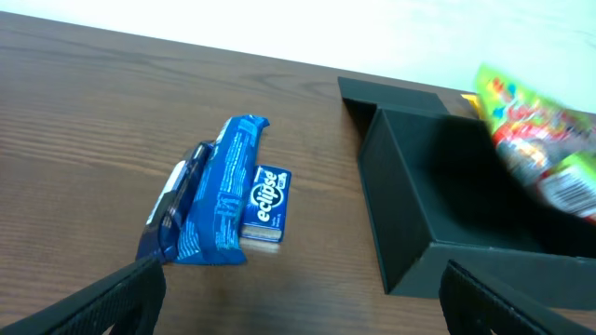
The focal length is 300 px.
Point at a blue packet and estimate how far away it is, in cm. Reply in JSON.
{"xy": [264, 219], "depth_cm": 26.8}
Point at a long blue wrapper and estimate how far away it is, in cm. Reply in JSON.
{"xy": [208, 242], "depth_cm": 23.3}
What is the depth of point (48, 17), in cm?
53.7
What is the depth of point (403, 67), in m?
0.615
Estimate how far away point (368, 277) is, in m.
0.270
